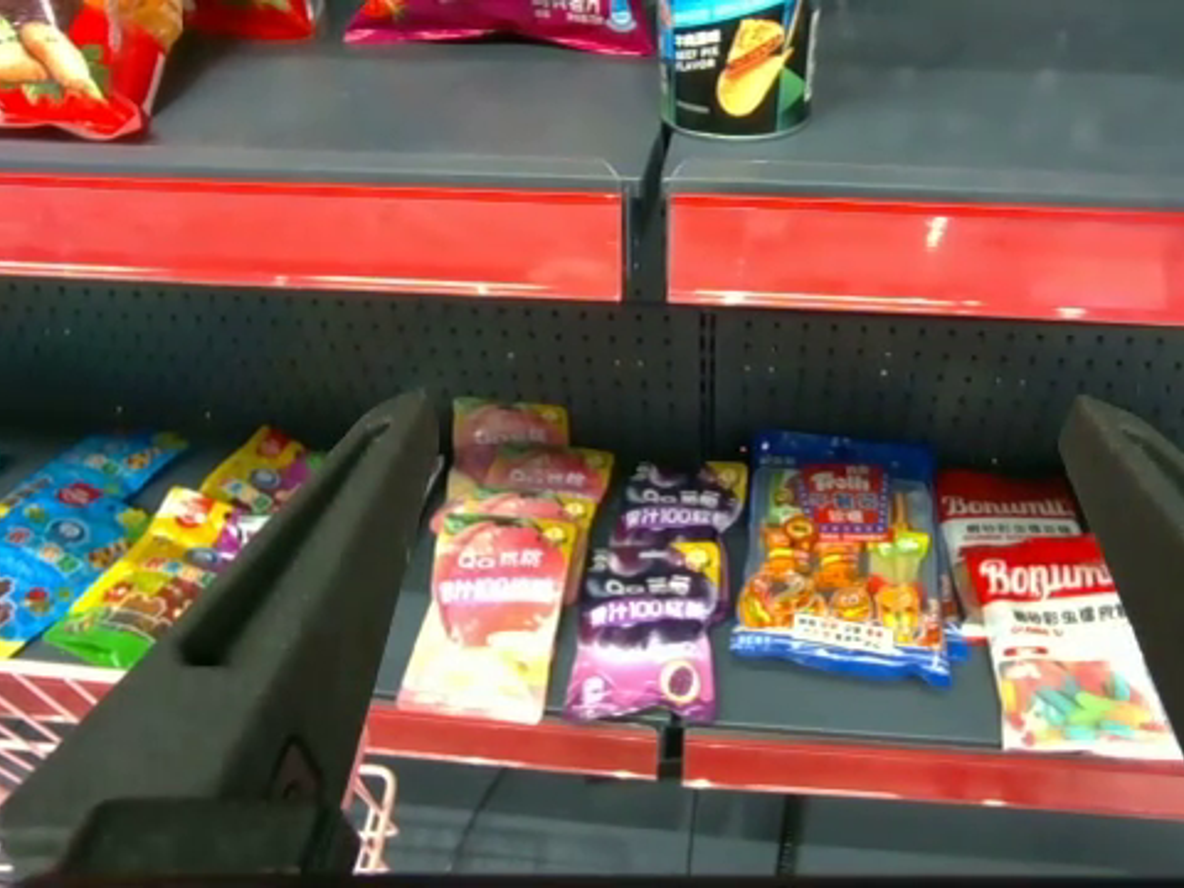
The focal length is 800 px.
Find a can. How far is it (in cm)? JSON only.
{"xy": [736, 45], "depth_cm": 30.4}
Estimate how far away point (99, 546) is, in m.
0.709
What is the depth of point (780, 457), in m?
0.719
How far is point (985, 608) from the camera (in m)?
0.613
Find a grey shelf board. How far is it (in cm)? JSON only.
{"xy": [1066, 102], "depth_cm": 34.8}
